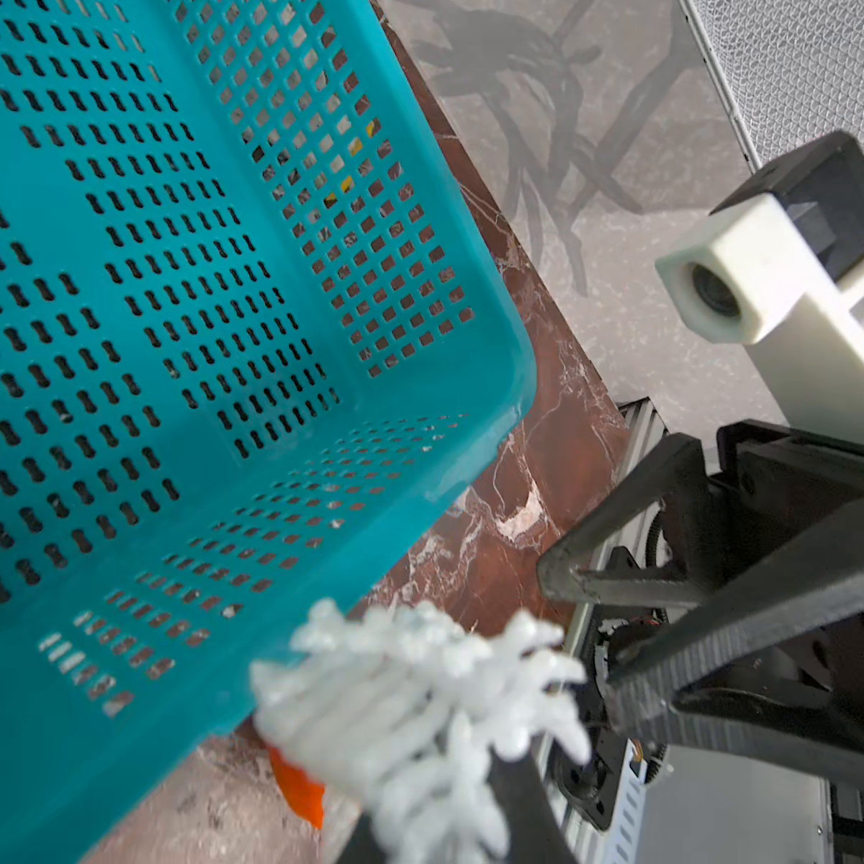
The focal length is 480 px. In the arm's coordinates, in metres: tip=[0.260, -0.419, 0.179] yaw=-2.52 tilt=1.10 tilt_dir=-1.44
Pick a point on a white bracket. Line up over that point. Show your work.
White bracket: at (837, 382)
Spot straight below the gripper: (195, 686)
Offset right in the image: about 0.086 m
Offset up in the image: about 0.074 m
Image right, in the arm's axes = (cos(yaw), sin(yaw)) = (cos(-2.52), sin(-2.52)) = (-0.813, -0.582)
Image up, in the arm's axes = (-sin(yaw), cos(yaw)) = (0.582, -0.813)
Move = offset right * image right + offset up * image up = 0.086 * (-0.813, -0.582) + 0.074 * (0.582, -0.813) = (-0.027, -0.110) m
Goal = tip + move = (0.260, -0.419) + (-0.027, -0.110) = (0.233, -0.529) m
Length of the move = sqrt((-0.027)^2 + (-0.110)^2) = 0.113 m
Lined up already (within 0.02 m)? 0.113 >= 0.02, so no
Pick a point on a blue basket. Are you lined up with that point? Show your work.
Blue basket: at (150, 352)
Spot straight below the gripper: (195, 686)
Offset right in the image: about -0.048 m
Offset up in the image: about 0.128 m
Image right, in the arm's axes = (cos(yaw), sin(yaw)) = (cos(-2.52), sin(-2.52)) = (-0.813, -0.582)
Image up, in the arm's axes = (-sin(yaw), cos(yaw)) = (0.582, -0.813)
Move = offset right * image right + offset up * image up = -0.048 * (-0.813, -0.582) + 0.128 * (0.582, -0.813) = (0.114, -0.076) m
Goal = tip + move = (0.260, -0.419) + (0.114, -0.076) = (0.374, -0.495) m
Length of the move = sqrt(0.114^2 + (-0.076)^2) = 0.137 m
Lined up (within 0.02 m)? 0.137 >= 0.02, so no
